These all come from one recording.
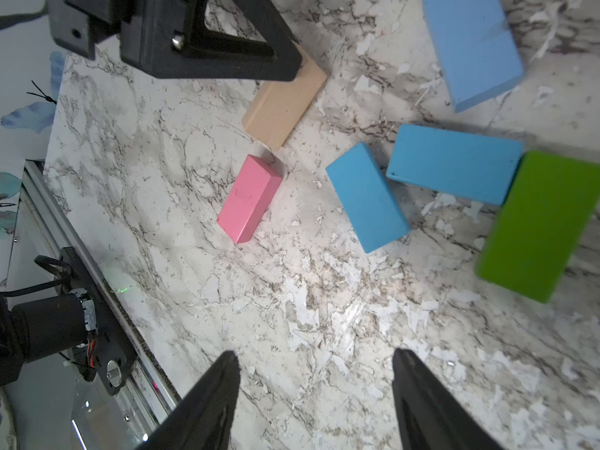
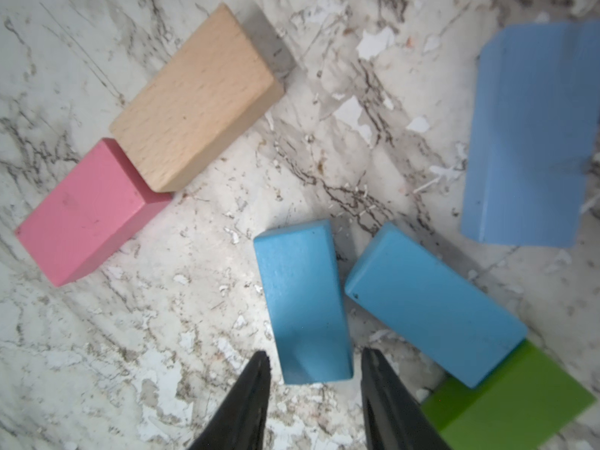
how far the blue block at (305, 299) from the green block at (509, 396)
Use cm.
It comes to 7.8 centimeters.
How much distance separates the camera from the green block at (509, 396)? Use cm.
It's about 8.6 centimeters away.
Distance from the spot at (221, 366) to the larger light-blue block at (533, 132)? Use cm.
About 14.9 centimeters.
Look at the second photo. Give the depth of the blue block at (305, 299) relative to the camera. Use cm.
Close to 9.5 centimeters.
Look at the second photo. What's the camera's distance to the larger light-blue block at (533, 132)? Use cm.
Approximately 7.3 centimeters.
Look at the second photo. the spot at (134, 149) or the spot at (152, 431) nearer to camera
The spot at (134, 149) is the nearer one.
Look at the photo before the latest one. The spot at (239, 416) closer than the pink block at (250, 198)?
No
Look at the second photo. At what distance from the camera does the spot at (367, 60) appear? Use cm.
It's 9.0 centimeters away.
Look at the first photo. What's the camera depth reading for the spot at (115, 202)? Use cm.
I'd estimate 32.3 centimeters.
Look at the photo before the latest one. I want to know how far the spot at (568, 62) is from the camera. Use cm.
11.3 centimeters, roughly.
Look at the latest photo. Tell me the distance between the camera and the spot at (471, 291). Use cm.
About 8.4 centimeters.
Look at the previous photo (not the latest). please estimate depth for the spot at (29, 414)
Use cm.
Looks like 47.9 centimeters.
